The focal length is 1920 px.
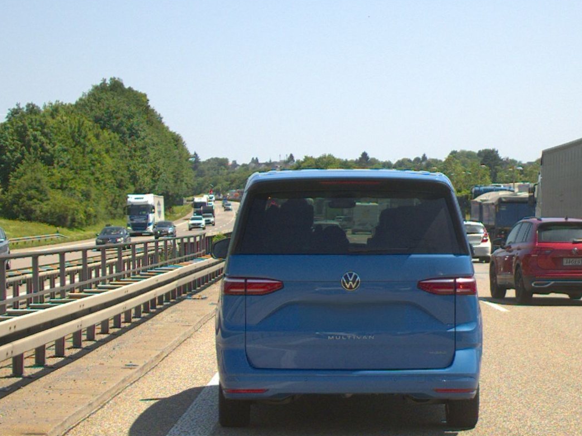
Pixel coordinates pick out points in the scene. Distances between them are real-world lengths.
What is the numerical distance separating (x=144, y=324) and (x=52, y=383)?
8.84 m

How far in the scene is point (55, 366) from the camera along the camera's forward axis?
18.5 metres

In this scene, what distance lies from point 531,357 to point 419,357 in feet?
27.3

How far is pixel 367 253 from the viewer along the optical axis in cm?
1281

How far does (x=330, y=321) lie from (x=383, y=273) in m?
0.47

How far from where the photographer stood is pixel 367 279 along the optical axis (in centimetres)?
1278

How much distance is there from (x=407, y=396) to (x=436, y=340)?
1.39 ft

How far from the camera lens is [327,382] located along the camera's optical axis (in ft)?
41.6

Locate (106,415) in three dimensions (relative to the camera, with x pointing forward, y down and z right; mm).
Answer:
(14738, 1508, -1415)

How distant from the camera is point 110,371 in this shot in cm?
1809

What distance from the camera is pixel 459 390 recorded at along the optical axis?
12.7 metres

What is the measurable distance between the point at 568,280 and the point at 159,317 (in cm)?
1011

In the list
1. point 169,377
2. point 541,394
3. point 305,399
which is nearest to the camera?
point 305,399

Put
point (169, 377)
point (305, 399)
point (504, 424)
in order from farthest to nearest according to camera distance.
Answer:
point (169, 377) > point (504, 424) > point (305, 399)

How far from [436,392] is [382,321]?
60 centimetres

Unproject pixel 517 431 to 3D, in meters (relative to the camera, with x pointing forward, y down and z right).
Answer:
(13.63, 1.52, 1.62)

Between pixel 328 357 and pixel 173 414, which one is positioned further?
pixel 173 414

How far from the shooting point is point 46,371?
58.8 feet

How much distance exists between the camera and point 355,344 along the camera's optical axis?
12762 millimetres

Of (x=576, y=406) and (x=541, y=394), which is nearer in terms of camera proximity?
(x=576, y=406)

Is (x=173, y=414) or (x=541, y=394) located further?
(x=541, y=394)

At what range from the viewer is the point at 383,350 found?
12770mm

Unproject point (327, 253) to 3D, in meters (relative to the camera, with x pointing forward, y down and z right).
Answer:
(12.79, 0.23, 0.25)
